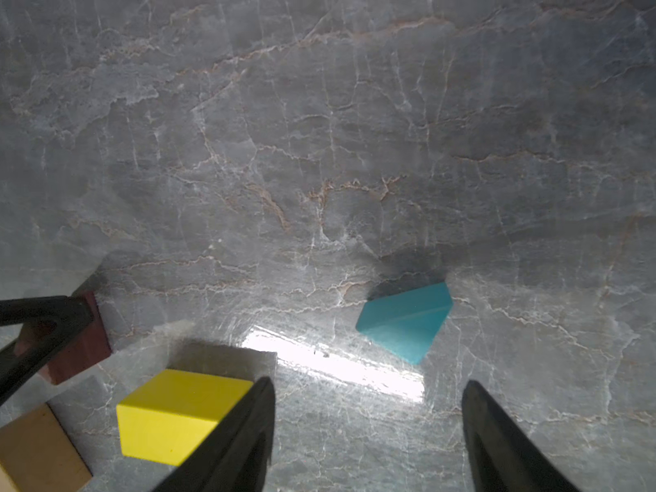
To reach the yellow brick @ column 169, row 414, how far do I go left or right, up or down, forward or back?

The TCP reaches the yellow brick @ column 169, row 414 after a tool-frame translation of 9.7 centimeters to the left, 4.5 centimeters down and 2.3 centimeters forward.

